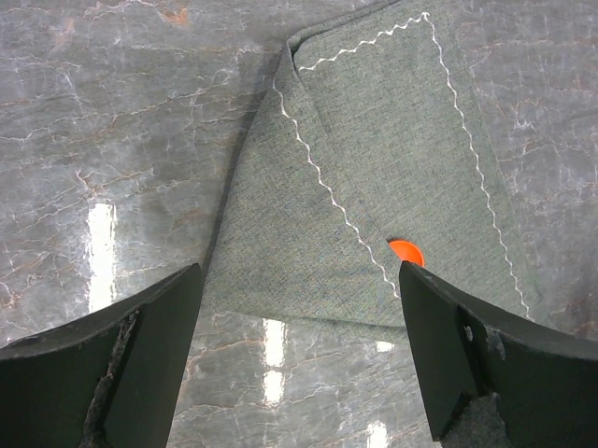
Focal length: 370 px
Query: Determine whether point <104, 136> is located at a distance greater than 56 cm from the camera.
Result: No.
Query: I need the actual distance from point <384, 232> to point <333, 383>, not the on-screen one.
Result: It's about 15.2 cm.
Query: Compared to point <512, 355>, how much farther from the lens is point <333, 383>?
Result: Close to 28.1 cm.
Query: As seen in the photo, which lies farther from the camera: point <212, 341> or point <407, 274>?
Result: Farther: point <212, 341>
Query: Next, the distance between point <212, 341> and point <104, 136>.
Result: Estimated: 17.8 cm.
